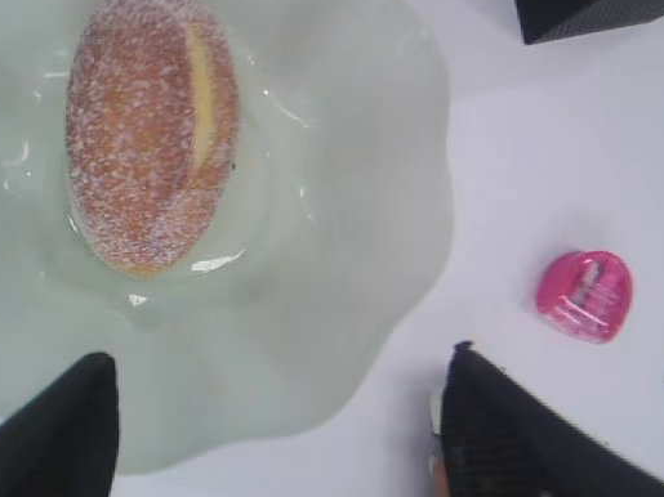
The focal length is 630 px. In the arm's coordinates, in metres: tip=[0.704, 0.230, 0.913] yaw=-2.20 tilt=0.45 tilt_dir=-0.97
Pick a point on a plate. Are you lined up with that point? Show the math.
Plate: pixel (250, 341)
Spot straight below the gripper: (219, 325)
Offset right in the image: about 0.014 m
Offset up in the image: about -0.007 m
Image right, in the arm's axes = (cos(yaw), sin(yaw)) = (cos(-2.20), sin(-2.20)) = (-0.589, -0.808)
Image up, in the arm's axes = (-sin(yaw), cos(yaw)) = (0.808, -0.589)
Move = offset right * image right + offset up * image up = 0.014 * (-0.589, -0.808) + (-0.007) * (0.808, -0.589) = (-0.014, -0.007) m
Goal = tip + move = (0.704, 0.230) + (-0.014, -0.007) = (0.690, 0.223) m
Length of the move = sqrt((-0.014)^2 + (-0.007)^2) = 0.016 m
Lined up (within 0.02 m)? 0.016 < 0.02, so yes
